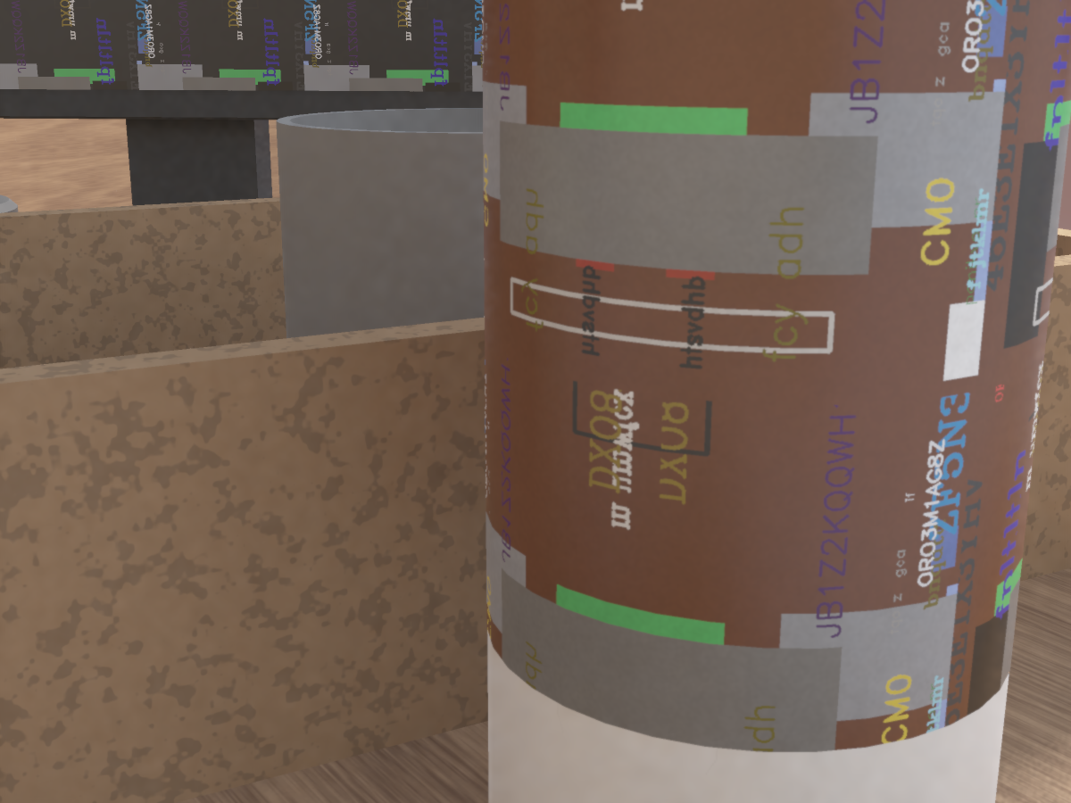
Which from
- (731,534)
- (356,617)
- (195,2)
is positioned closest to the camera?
(731,534)

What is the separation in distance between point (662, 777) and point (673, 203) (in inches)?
2.81

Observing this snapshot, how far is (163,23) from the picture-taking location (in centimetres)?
54.1

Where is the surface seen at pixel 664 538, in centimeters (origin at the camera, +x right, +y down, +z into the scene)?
(1.5, 1.6, 15.7)

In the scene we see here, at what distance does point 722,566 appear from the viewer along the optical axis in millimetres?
156

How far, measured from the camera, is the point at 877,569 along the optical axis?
0.512 ft

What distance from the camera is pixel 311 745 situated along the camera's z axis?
23.2 centimetres

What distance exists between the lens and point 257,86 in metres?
0.545

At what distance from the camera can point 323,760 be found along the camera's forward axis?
0.766ft

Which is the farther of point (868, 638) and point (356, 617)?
point (356, 617)

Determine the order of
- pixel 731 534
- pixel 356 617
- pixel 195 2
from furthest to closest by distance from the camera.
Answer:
pixel 195 2 → pixel 356 617 → pixel 731 534

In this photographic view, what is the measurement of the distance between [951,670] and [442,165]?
0.148 metres

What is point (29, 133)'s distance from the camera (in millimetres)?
3185

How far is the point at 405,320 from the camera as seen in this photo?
27.7 centimetres

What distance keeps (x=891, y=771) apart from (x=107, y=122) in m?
3.503

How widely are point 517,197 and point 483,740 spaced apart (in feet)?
0.385

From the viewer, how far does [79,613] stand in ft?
0.677

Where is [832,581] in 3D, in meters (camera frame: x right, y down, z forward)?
(0.035, 0.021, 0.156)

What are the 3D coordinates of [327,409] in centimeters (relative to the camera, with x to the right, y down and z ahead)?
(-3.4, 0.1, 21.8)

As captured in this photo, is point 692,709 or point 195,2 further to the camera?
point 195,2

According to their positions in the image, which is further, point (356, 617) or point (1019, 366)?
point (356, 617)

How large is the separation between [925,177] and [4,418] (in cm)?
13.3

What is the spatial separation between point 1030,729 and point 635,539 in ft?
0.413
